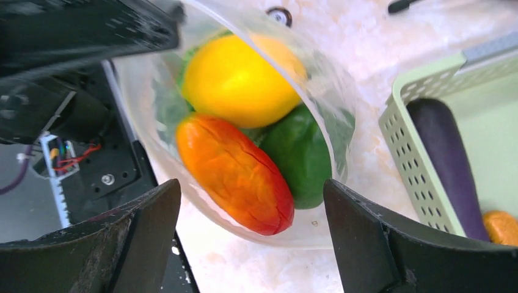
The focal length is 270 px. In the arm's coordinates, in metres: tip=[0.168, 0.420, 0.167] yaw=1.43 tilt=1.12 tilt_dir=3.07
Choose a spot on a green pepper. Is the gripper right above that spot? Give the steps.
Green pepper: at (294, 144)
Where the gripper would land: (255, 186)
Gap right in the picture ≈ 0.024 m
Gap up in the picture ≈ 0.031 m
Picture right, in the arm's axes = (cos(yaw), sin(yaw)) = (cos(1.43), sin(1.43)) = (0.140, 0.990)
Picture up, in the arm's axes = (-sin(yaw), cos(yaw)) = (-0.990, 0.140)
Move = gap right × picture right + gap up × picture up = 0.024 × (0.140, 0.990) + 0.031 × (-0.990, 0.140) = (-0.027, 0.028) m
New position = tip + move = (0.168, 0.420) + (-0.027, 0.028) = (0.141, 0.448) m
Length of the move = √((-0.027)² + 0.028²) = 0.039 m
Lined up (within 0.02 m)? 0.039 ≥ 0.02, so no
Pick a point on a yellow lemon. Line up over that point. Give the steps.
Yellow lemon: at (236, 90)
Where the gripper would land: (255, 186)
Gap right in the picture ≈ -0.010 m
Gap up in the picture ≈ 0.059 m
Picture right, in the arm's axes = (cos(yaw), sin(yaw)) = (cos(1.43), sin(1.43)) = (0.140, 0.990)
Picture up, in the arm's axes = (-sin(yaw), cos(yaw)) = (-0.990, 0.140)
Move = gap right × picture right + gap up × picture up = -0.010 × (0.140, 0.990) + 0.059 × (-0.990, 0.140) = (-0.060, -0.002) m
New position = tip + move = (0.168, 0.420) + (-0.060, -0.002) = (0.108, 0.418) m
Length of the move = √((-0.060)² + (-0.002)²) = 0.060 m
Lined up before the move (within 0.02 m)? 0.060 ≥ 0.02, so no
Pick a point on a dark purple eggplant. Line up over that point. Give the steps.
Dark purple eggplant: at (430, 113)
Where the gripper would land: (255, 186)
Gap right in the picture ≈ 0.152 m
Gap up in the picture ≈ 0.075 m
Picture right, in the arm's axes = (cos(yaw), sin(yaw)) = (cos(1.43), sin(1.43)) = (0.140, 0.990)
Picture up, in the arm's axes = (-sin(yaw), cos(yaw)) = (-0.990, 0.140)
Move = gap right × picture right + gap up × picture up = 0.152 × (0.140, 0.990) + 0.075 × (-0.990, 0.140) = (-0.053, 0.161) m
New position = tip + move = (0.168, 0.420) + (-0.053, 0.161) = (0.115, 0.581) m
Length of the move = √((-0.053)² + 0.161²) = 0.169 m
Lined up before the move (within 0.02 m)? 0.169 ≥ 0.02, so no
